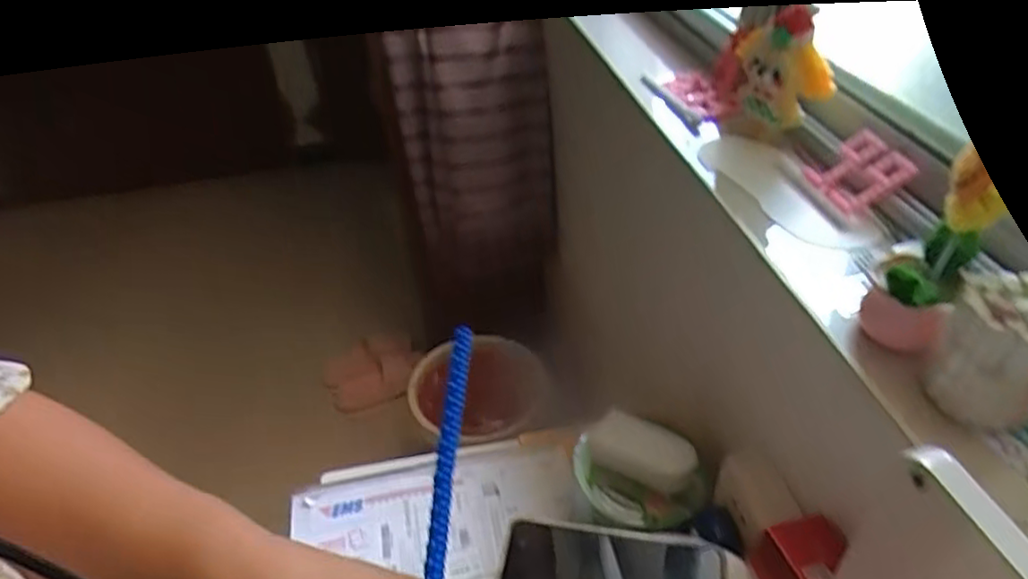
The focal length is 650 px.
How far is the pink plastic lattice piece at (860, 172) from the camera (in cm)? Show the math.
Edges: (826, 198), (897, 150)
Real span ≈ 7.1 cm
Span in the image = √((897 - 826)² + (198 - 150)²) = 86 px
Distance = focal length × real span / span in the image = 650 × 7.1 / 86 = 53.7 cm
